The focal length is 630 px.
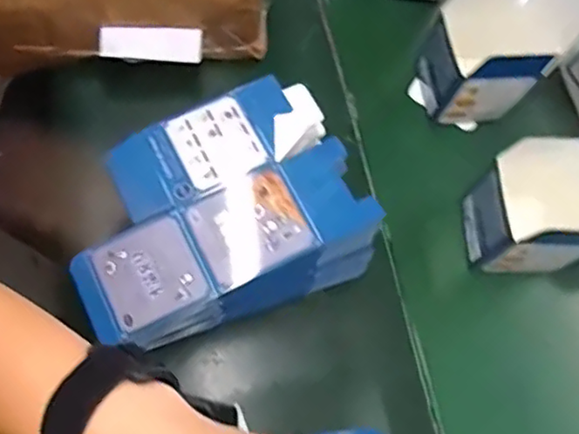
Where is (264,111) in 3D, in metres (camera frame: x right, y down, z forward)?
(-0.022, -0.089, 0.533)

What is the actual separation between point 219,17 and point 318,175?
0.712 ft

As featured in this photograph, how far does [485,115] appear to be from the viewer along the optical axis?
2.236 feet

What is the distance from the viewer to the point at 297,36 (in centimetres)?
69.3

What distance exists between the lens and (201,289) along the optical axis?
0.475 meters

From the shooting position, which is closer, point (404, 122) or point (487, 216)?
point (487, 216)

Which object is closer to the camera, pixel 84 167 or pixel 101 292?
pixel 101 292

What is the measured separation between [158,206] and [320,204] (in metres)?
0.131

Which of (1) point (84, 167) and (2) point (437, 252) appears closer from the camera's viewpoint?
(2) point (437, 252)

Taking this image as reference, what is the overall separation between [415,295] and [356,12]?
0.339 meters

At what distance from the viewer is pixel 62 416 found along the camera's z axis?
0.256 meters

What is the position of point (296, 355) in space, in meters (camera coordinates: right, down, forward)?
(0.006, 0.130, 0.598)

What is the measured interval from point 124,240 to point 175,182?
6.2cm

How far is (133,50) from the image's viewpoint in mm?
612

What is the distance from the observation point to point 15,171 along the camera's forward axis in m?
0.791

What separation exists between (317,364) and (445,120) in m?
0.286

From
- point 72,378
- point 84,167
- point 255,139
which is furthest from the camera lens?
point 84,167

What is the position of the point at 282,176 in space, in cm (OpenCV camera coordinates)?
(-0.6, -3.3, 51.7)

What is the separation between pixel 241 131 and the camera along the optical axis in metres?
0.529

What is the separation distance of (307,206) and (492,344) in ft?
0.954

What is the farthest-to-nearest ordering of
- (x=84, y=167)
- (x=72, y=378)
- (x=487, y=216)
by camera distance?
(x=84, y=167)
(x=487, y=216)
(x=72, y=378)

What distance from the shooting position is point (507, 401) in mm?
663

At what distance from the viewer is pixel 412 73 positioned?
0.715m
